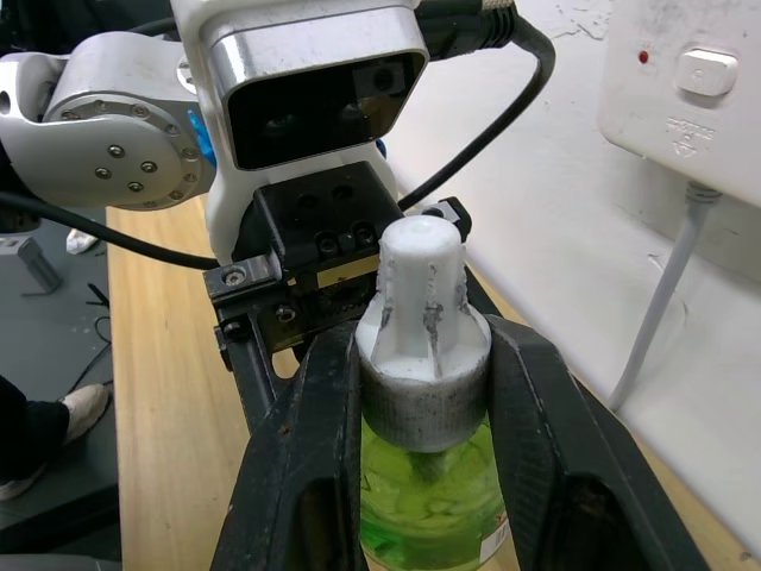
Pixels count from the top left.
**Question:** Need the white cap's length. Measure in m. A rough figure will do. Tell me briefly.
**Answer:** Physically, the white cap is about 0.05 meters in length.

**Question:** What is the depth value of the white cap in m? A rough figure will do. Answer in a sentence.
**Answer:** From the look of it, the white cap is 0.08 meters from the camera.

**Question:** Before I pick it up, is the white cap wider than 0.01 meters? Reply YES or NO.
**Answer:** YES

